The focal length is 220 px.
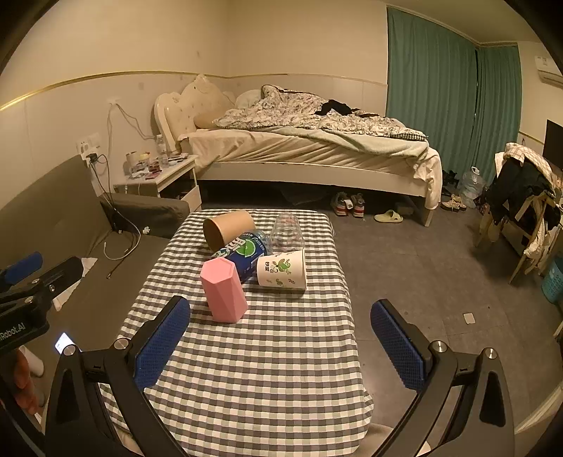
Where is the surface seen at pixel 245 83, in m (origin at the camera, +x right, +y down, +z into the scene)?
(-0.462, -1.997, 2.297)

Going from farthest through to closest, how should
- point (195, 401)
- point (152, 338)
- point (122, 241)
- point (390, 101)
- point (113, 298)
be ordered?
point (390, 101) → point (122, 241) → point (113, 298) → point (195, 401) → point (152, 338)

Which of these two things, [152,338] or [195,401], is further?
[195,401]

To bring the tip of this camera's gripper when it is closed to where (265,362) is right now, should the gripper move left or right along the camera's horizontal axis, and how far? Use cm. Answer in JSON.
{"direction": "left", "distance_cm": 2.3}

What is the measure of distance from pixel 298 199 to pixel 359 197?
1.587ft

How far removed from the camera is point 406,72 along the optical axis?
1.88 m

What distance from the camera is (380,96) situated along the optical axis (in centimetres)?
214.6

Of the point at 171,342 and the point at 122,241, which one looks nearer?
the point at 171,342

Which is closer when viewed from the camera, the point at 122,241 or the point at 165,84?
the point at 122,241

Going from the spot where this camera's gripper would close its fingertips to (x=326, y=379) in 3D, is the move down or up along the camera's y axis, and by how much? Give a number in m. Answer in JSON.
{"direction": "down", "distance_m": 0.160}

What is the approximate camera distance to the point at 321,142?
1.28 metres

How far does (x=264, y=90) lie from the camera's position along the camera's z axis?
1679mm

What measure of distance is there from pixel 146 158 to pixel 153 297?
1235mm

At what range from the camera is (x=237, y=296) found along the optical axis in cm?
30.7

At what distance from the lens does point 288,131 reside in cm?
132.2

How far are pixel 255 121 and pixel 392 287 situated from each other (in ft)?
4.48

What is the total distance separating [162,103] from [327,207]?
1.52 metres

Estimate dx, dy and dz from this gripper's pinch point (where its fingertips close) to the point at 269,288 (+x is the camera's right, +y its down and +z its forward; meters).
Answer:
(-0.023, 0.058, 0.253)

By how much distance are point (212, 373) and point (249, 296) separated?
15.3 cm

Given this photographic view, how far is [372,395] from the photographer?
1.924 ft

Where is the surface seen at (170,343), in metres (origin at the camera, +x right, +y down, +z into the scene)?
(-0.050, 0.049, 0.080)

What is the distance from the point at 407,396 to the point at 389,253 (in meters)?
0.86

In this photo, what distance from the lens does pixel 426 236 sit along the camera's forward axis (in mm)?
1370

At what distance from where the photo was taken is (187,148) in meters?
1.42

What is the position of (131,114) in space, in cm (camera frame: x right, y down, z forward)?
(-99.0, -80.1, 100.5)

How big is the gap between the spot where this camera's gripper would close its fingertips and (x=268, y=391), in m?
0.20

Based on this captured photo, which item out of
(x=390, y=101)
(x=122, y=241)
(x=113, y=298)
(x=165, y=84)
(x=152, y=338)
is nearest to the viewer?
(x=152, y=338)
